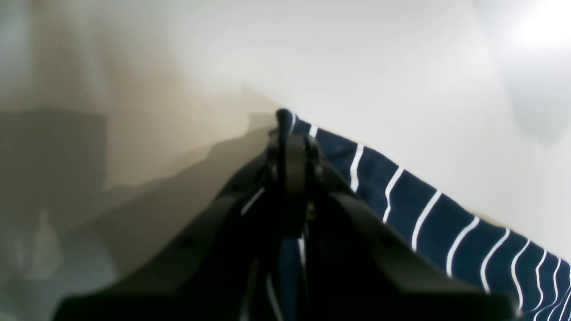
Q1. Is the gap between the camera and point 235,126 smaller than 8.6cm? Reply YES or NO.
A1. NO

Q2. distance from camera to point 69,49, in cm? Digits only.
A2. 11

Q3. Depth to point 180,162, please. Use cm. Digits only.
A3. 11

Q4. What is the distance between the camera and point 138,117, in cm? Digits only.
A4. 11

